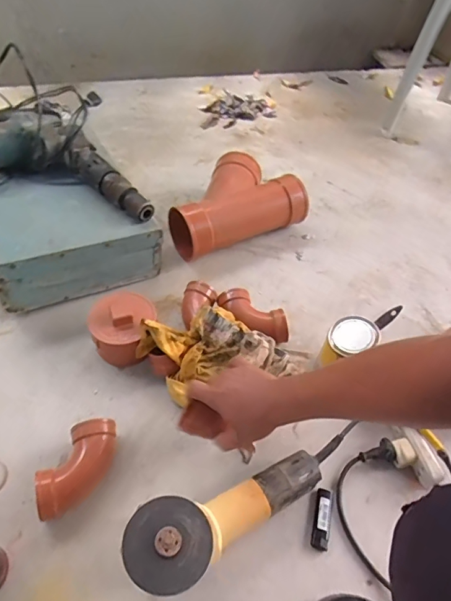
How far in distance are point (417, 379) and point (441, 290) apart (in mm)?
622

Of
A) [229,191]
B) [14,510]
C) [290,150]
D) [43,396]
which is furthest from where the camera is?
[290,150]

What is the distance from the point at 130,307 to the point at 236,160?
1.587ft

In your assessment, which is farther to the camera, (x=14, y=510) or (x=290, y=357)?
(x=290, y=357)

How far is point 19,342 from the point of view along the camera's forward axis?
2.496 feet

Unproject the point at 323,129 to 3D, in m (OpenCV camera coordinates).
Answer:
(0.303, -0.532, 1.353)

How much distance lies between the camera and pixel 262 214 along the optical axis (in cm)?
95.7

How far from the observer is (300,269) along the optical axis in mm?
940

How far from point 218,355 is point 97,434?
0.761 ft

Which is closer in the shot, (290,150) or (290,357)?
(290,357)

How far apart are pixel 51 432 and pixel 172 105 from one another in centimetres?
115.6

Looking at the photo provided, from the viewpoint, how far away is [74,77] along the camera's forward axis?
1.643 metres

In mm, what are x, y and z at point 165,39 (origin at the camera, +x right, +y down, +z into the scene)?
(-236, -1029, 1717)

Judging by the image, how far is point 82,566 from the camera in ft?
1.775

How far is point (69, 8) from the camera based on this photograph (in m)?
1.469

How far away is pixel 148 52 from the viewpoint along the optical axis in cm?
173.3

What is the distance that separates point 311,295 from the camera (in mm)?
888

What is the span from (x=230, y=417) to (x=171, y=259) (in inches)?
18.82

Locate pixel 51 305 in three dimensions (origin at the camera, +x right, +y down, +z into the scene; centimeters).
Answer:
(-32.2, 1.0, 80.4)

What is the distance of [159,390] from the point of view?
72.0 cm

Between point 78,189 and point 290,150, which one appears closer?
point 78,189

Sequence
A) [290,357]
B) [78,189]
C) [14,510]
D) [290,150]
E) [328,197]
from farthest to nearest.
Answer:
[290,150] → [328,197] → [78,189] → [290,357] → [14,510]

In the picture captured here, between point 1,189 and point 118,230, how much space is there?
23.9 cm
